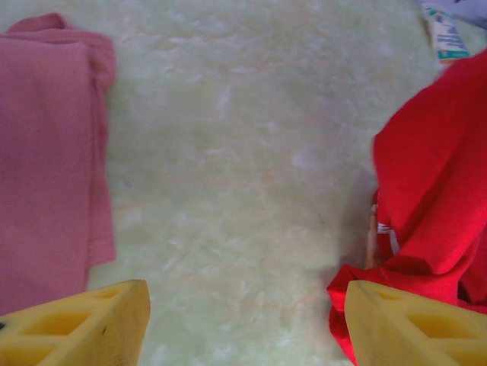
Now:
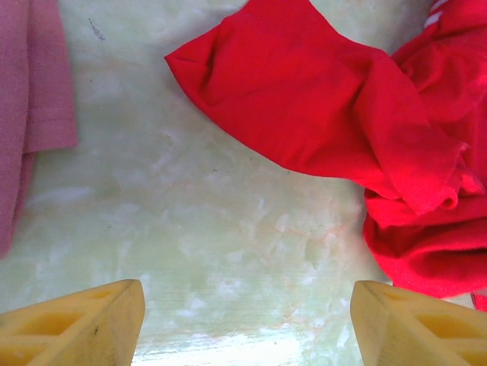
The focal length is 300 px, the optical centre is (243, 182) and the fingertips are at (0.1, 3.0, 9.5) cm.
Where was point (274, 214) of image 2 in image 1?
[253, 292]
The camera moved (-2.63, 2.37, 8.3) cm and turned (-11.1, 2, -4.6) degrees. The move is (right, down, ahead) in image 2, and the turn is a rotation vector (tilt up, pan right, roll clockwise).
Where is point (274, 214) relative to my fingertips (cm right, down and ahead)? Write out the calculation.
Same point in image 1: (253, 292)
Lens distortion: small
Corrected for the turn = (253, 292) rotated by (11.1, -2, 4.6) degrees = (236, 230)
Shift in x = 236 - 274 = -38 px
Pixels from centre = 236 - 243 = -7 px
Depth = (focal length × move right - pixels from centre × move ahead) / shift = (300 × (-2.63) - (-7) × 8.3) / (-38) = (-789 - (-58.1)) / (-38) = -730.9 / (-38) = 19.2 cm
Right of the camera = (x - centre x) × depth / focal length = (274 - 243) × 19.2 / 300 = 2.0 cm
Down from the camera = (y - centre y) × depth / focal length = (214 - 182) × 19.2 / 300 = 2.0 cm
Offset = (right, down, depth) - fingertips = (2.0, 2.0, 19.2) - (0.1, 3.0, 9.5) = (1.9, -1.0, 9.7) cm
Between the fingers? no
